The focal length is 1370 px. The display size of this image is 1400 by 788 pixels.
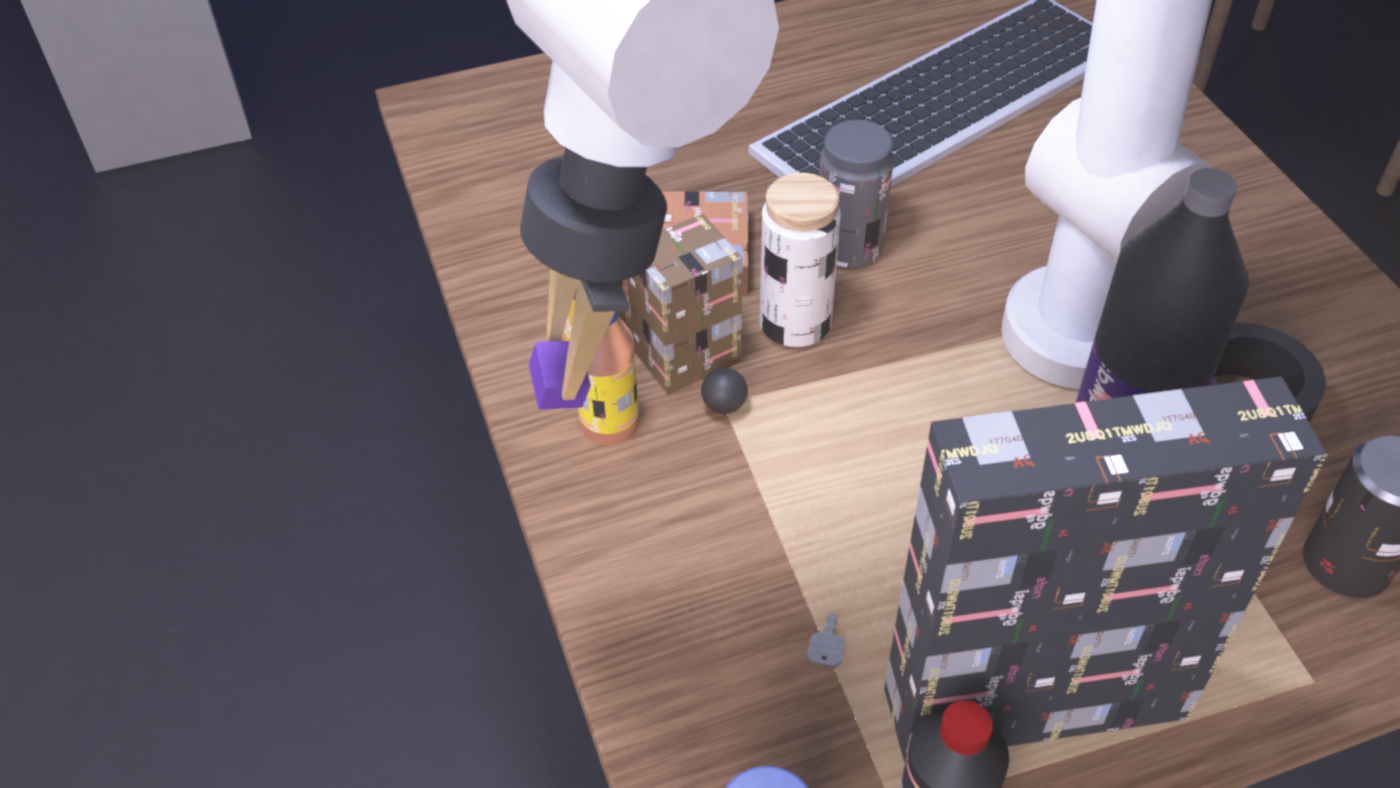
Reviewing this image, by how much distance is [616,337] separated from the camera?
1.073m

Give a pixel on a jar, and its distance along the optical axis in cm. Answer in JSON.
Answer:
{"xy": [798, 259], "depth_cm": 113.7}

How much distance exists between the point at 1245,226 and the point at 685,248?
574mm

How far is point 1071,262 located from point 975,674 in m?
0.398

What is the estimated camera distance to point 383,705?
185.1 centimetres

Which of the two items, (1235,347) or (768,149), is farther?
(768,149)

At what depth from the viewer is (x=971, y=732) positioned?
834 millimetres

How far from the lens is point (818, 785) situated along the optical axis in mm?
948

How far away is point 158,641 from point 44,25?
1.138m

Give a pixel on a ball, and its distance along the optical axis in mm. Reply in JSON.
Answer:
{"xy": [724, 390], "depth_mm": 1142}

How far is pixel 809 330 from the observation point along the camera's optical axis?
1.203m

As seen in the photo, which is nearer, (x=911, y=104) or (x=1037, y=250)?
(x=1037, y=250)

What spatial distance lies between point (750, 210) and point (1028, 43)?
1.307 ft

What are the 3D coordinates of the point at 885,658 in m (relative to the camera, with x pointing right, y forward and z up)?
(0.137, 1.012, -0.195)

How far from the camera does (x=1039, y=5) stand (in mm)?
1545

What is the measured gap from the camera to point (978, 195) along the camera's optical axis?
1357 millimetres

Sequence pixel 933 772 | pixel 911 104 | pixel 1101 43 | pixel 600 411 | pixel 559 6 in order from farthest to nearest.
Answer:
pixel 911 104
pixel 600 411
pixel 1101 43
pixel 933 772
pixel 559 6

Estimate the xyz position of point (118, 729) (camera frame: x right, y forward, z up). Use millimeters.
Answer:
(-776, 1833, -448)

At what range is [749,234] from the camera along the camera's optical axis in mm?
1323
